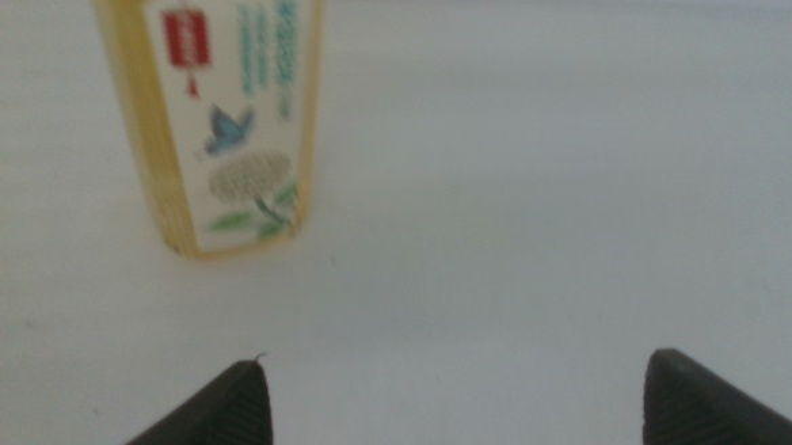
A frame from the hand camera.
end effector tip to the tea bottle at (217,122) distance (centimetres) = 12
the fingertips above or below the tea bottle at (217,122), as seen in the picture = below
